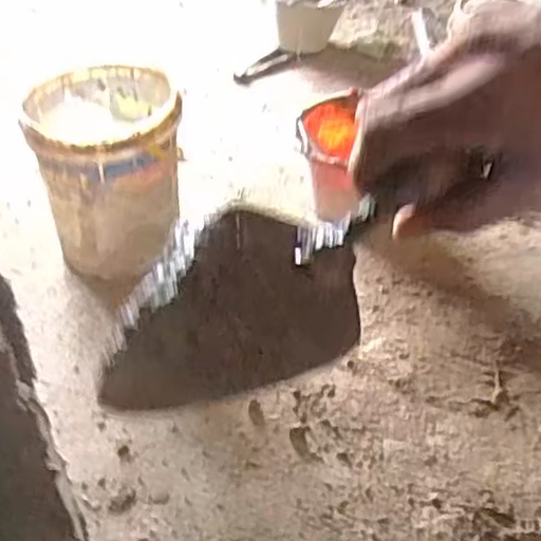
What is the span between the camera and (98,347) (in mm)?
1428

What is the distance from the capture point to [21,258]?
5.296 feet

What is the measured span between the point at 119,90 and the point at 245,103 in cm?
64.4

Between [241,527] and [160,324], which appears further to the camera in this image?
[241,527]

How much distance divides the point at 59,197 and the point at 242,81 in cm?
101.3

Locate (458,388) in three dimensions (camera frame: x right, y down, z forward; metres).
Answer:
(0.343, 0.221, 1.378)

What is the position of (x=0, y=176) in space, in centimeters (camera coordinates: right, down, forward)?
(-73.9, -25.9, 186.9)

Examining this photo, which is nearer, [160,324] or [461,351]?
[160,324]

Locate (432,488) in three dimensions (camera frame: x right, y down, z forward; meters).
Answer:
(0.265, 0.364, 1.211)

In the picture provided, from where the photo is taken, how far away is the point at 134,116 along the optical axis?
63.21 inches

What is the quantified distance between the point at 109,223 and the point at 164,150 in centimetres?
20.1

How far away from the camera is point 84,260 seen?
1.547 metres

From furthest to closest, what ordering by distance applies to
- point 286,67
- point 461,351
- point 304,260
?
point 286,67 > point 461,351 > point 304,260

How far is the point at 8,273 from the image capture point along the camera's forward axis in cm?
158.1

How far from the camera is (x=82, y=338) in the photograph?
4.749 feet

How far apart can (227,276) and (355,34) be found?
7.551 ft

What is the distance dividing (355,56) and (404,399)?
1451 mm

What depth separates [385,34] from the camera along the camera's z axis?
2535mm

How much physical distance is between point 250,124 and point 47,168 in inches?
31.94

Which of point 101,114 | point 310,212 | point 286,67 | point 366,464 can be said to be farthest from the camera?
point 286,67

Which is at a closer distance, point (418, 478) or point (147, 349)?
point (147, 349)

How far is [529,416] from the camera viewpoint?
1.338 metres

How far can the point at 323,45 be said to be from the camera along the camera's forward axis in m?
2.473
